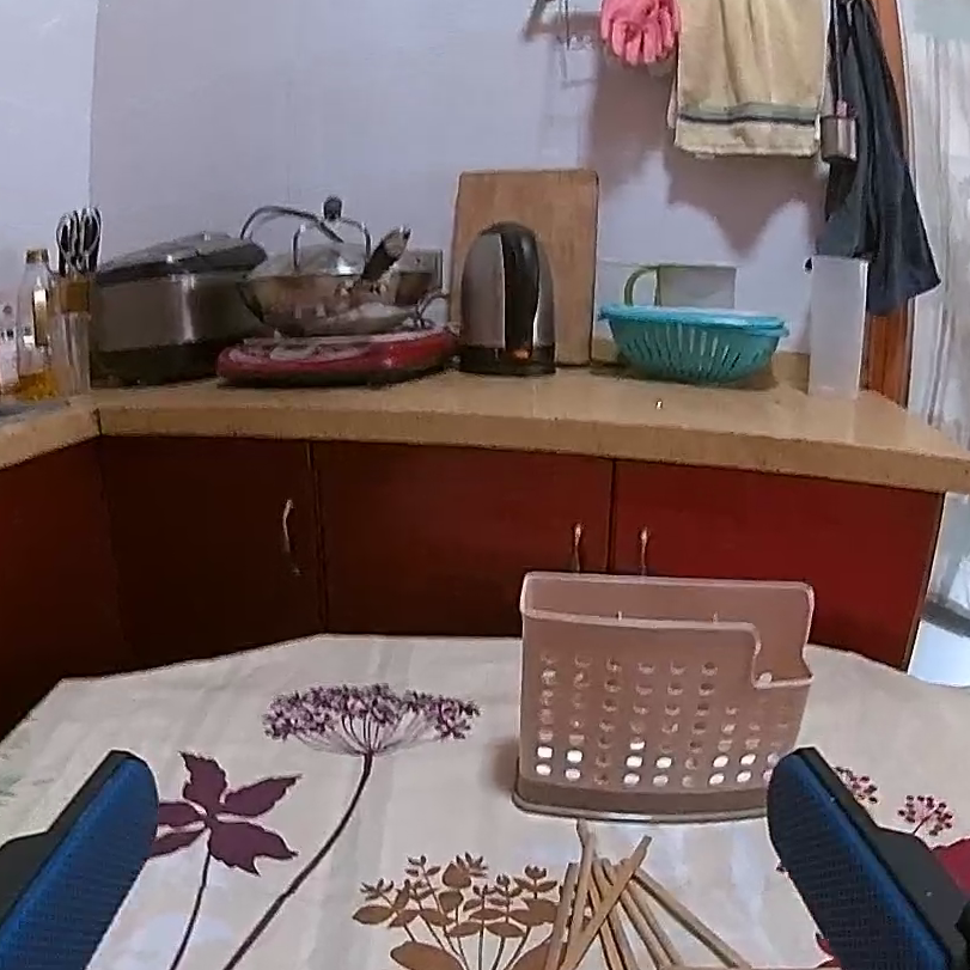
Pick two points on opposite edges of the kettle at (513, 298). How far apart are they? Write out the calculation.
Real size ≈ 13.9 cm
Opposite edges: (459, 298), (553, 298)
Size in pixels = 553 - 459 = 94 px
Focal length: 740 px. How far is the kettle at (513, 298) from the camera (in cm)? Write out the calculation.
Depth = focal length · real size / size in pixels = 740 · 13.9 / 94 = 109.4 cm
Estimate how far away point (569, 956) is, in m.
0.338
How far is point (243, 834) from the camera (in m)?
0.432
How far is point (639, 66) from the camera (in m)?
1.062
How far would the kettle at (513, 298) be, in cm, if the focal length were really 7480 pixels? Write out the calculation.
Depth = focal length · real size / size in pixels = 7480 · 13.9 / 94 = 1106.1 cm
